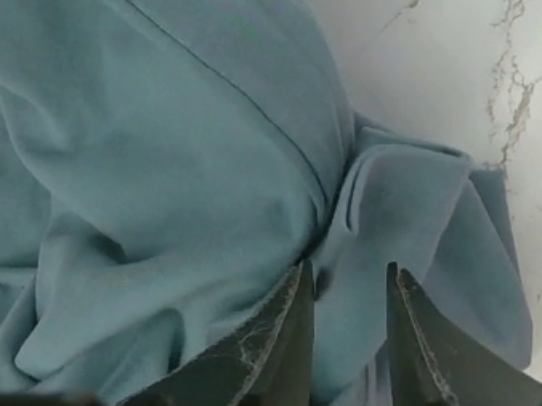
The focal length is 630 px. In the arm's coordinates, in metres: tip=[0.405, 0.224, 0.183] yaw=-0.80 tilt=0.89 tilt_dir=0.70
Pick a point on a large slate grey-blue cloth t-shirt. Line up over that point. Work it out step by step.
Large slate grey-blue cloth t-shirt: pixel (161, 146)
Going straight down, the gripper lands at: (337, 268)
Offset right in the picture: about -0.061 m
Offset up in the picture: about 0.041 m
Picture right, in the arm's axes = (cos(yaw), sin(yaw)) = (cos(-0.80), sin(-0.80)) = (0.697, -0.717)
Picture up, in the arm's axes = (-sin(yaw), cos(yaw)) = (0.717, 0.697)
Move = offset right * picture right + offset up * picture up = -0.061 * (0.697, -0.717) + 0.041 * (0.717, 0.697) = (-0.013, 0.072) m
New position = tip + move = (0.405, 0.224) + (-0.013, 0.072) = (0.392, 0.296) m
Length of the move = sqrt((-0.013)^2 + 0.072^2) = 0.073 m
Lined up to begin with (within 0.02 m)? 0.073 >= 0.02, so no
